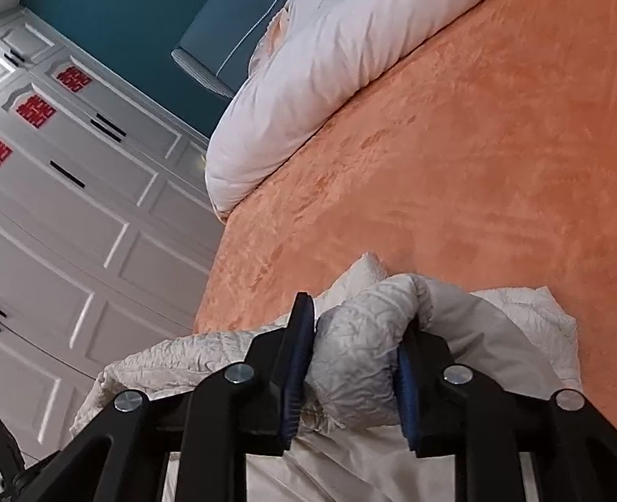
Compare the surface at (115,98) with the surface at (520,174): which one is closer to the camera? -> The surface at (520,174).
At what distance from the camera does the surface at (154,202) appear? -> ~6.1 feet.
Figure out the depth difference between the surface at (61,68) and the closer surface at (448,430) -> ~5.4 feet.
Which one's further back, the surface at (498,34) or the surface at (63,254)? -> The surface at (63,254).
